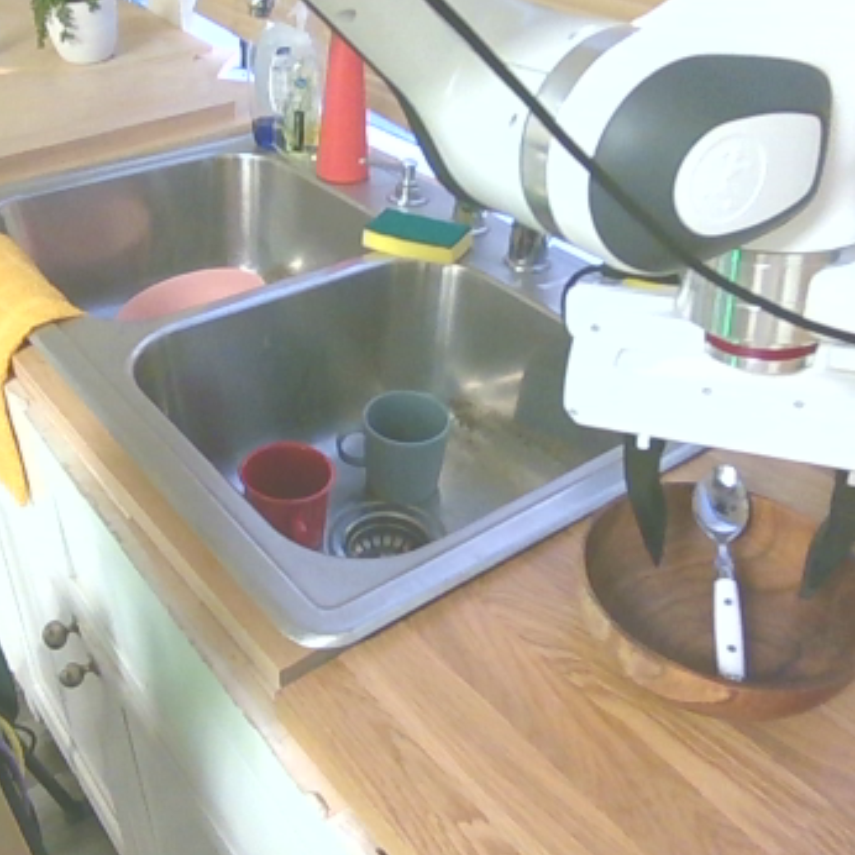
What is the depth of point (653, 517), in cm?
57.1
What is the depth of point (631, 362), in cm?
52.4
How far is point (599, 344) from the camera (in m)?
0.525
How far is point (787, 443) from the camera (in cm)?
50.0
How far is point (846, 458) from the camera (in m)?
0.489
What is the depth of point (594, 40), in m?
0.392
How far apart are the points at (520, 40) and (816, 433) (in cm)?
24.4
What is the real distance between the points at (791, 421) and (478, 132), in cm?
21.9
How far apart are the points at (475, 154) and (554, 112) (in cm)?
5.9
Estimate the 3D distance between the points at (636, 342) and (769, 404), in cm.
7.3
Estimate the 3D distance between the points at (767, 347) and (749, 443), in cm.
6.4
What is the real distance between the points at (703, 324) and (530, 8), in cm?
17.0
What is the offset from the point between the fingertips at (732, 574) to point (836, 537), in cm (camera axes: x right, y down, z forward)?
3.2, -2.9, -5.6
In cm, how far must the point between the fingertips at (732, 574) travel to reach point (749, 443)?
10.4
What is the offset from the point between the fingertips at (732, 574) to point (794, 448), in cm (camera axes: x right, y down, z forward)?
0.0, -7.7, -7.7
